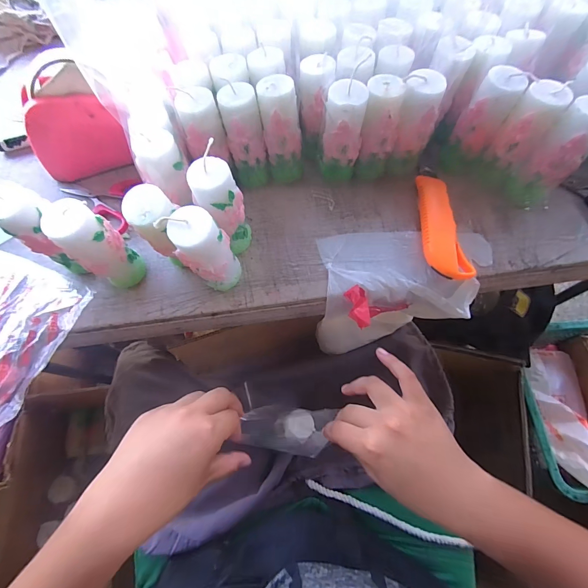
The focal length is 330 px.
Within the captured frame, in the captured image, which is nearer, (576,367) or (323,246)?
(323,246)

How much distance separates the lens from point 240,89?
12.36 inches

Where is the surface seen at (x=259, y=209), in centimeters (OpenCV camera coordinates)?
(-4.1, -9.9, 38.2)

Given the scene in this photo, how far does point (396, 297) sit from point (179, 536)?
1.192 ft

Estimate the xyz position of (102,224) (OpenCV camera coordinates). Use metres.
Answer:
(-0.167, -0.061, 0.283)

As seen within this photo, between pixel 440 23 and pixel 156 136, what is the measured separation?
314 mm

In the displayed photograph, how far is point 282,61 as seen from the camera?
333 mm

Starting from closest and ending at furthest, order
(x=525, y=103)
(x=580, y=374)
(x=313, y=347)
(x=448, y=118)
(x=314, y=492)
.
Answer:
1. (x=525, y=103)
2. (x=448, y=118)
3. (x=314, y=492)
4. (x=313, y=347)
5. (x=580, y=374)

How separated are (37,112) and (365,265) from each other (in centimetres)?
38.4

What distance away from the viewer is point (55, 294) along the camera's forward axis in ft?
1.086

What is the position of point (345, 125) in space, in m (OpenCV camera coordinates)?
(0.049, -0.161, 0.312)

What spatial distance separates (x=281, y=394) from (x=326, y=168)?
1.138 feet

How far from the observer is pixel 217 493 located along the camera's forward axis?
425 mm

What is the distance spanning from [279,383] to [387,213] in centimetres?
31.1

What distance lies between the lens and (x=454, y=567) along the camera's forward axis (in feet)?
1.323

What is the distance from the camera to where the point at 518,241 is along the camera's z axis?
36.4 cm

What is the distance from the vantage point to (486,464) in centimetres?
74.7

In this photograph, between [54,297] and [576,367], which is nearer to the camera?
[54,297]

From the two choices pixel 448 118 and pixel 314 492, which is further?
pixel 314 492

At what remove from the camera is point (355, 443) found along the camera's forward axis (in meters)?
0.277

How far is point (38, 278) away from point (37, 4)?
1.627 ft

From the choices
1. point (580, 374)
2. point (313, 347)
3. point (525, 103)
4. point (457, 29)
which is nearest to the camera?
point (525, 103)

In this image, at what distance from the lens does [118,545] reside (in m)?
0.218
